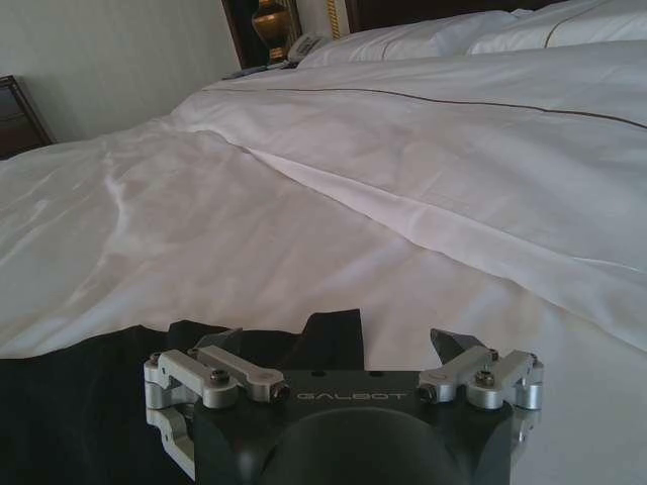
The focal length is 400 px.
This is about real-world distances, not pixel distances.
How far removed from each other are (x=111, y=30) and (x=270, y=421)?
348.0 cm

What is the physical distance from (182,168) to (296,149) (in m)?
0.23

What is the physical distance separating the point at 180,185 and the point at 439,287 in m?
0.45

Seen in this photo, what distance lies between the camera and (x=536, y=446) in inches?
7.18

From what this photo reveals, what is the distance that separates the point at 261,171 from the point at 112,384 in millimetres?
393

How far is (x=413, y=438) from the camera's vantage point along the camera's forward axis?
0.10m

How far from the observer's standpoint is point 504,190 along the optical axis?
0.30 m

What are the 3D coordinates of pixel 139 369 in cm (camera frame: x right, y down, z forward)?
(-12.9, 8.9, 28.3)

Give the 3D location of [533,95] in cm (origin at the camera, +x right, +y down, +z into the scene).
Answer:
(22.7, -16.0, 41.8)

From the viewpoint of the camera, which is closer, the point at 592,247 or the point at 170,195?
the point at 592,247

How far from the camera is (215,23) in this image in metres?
3.15

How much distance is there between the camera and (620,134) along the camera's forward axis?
12.34 inches

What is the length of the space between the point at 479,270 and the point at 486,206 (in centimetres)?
4.8

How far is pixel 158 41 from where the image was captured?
299.2 cm

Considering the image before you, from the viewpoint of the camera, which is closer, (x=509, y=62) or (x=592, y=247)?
(x=592, y=247)

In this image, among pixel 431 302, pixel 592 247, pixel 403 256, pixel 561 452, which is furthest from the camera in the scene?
pixel 403 256

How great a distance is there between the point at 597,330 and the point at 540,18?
938mm

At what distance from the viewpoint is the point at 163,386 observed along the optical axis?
0.15m

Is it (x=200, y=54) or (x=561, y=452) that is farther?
(x=200, y=54)

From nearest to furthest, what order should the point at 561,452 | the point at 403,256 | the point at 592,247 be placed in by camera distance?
the point at 561,452
the point at 592,247
the point at 403,256

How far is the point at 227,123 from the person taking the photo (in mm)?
784

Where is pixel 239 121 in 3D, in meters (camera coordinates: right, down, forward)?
(-0.152, -0.234, 0.747)

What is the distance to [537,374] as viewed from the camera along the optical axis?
0.15 meters
